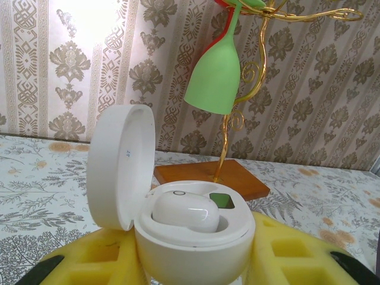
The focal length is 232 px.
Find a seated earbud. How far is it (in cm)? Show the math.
Position in the image: (185, 212)
Edges: (154, 203), (218, 217)
Apparent size = sqrt((218 - 154)^2 + (217 - 203)^2) = 66 px
Actual size ≈ 2.1 cm
Distance = focal length * actual size / apparent size = 232 * 2.1 / 66 = 7.4 cm
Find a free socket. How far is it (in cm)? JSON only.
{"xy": [221, 200], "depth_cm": 8.6}
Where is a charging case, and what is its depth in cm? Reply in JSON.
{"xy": [196, 243], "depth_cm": 5.9}
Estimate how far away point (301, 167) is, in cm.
67.3
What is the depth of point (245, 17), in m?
0.478
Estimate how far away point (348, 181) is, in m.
0.667
